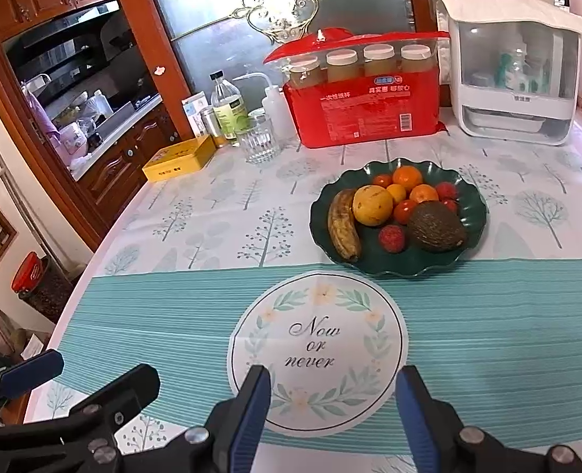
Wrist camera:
nearer of the white lidded appliance at pixel x=515, y=79 and the avocado at pixel x=435, y=227 = the avocado
depth to the browned banana at pixel x=342, y=232 = 38.8 cm
depth of the lychee at pixel x=393, y=238 = 37.0 cm
